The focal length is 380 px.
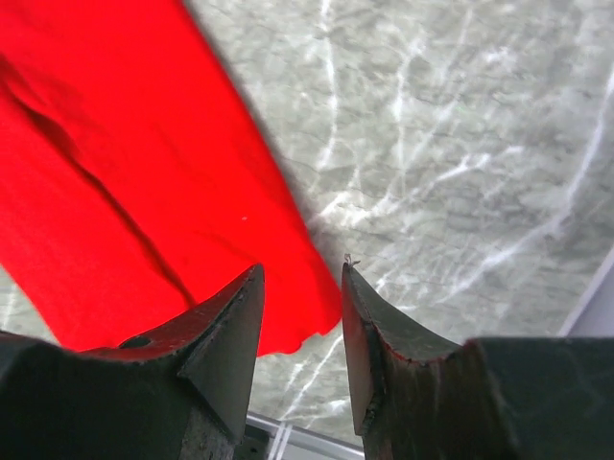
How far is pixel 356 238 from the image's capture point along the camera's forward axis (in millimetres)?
220

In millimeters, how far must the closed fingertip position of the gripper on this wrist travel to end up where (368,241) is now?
80

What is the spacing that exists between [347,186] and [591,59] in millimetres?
122

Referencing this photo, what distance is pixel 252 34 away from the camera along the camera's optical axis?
184mm

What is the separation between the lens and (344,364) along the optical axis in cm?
26.3

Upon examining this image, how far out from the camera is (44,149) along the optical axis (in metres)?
0.229

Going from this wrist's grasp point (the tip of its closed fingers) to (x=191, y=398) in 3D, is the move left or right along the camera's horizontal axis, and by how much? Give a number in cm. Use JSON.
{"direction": "left", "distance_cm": 1.6}

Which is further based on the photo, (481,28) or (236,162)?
(236,162)

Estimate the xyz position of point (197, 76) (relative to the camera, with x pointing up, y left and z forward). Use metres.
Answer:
(0.079, 0.061, 0.196)

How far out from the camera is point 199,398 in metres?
0.070

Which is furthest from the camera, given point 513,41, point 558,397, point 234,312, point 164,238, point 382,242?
point 164,238

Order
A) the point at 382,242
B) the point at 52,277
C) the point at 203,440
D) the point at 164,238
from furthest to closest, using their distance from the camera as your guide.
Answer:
the point at 52,277 > the point at 164,238 > the point at 382,242 > the point at 203,440

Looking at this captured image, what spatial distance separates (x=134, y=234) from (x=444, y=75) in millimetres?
208

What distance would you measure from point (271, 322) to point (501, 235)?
151mm

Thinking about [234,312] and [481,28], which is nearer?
[234,312]

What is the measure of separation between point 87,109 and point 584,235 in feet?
0.919

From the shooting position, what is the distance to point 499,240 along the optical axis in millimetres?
203

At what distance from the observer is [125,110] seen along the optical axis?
21.1 cm

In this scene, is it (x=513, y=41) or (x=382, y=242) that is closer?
(x=513, y=41)

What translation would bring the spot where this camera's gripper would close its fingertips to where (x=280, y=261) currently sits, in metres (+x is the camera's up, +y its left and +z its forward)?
(-0.002, 0.015, 0.082)

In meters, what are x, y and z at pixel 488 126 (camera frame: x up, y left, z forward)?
(0.049, -0.084, 0.180)

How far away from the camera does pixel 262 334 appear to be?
0.259m

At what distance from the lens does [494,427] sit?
0.030 m

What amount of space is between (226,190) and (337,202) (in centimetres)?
6.5

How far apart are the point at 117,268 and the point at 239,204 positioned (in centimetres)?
11.2

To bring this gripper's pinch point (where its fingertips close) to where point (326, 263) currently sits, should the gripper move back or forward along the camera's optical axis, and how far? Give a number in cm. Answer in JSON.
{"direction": "forward", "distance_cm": 8.1}

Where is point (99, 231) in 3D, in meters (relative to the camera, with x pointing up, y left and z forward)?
(-0.002, 0.144, 0.251)
